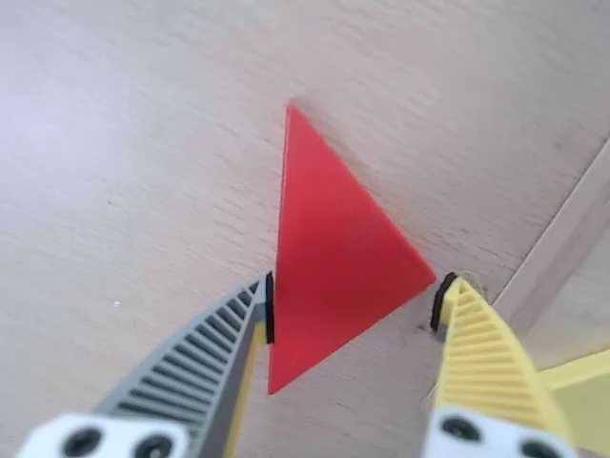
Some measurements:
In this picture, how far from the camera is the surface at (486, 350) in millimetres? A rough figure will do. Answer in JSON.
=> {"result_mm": 95}
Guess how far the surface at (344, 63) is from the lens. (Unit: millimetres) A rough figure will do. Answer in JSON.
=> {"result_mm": 114}
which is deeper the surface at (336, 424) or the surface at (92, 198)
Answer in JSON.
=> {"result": "surface at (336, 424)"}
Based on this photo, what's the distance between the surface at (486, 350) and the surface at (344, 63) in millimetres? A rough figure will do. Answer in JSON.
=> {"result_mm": 78}
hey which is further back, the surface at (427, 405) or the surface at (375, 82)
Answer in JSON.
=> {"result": "surface at (427, 405)"}
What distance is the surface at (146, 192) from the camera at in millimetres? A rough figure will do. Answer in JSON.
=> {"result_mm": 125}
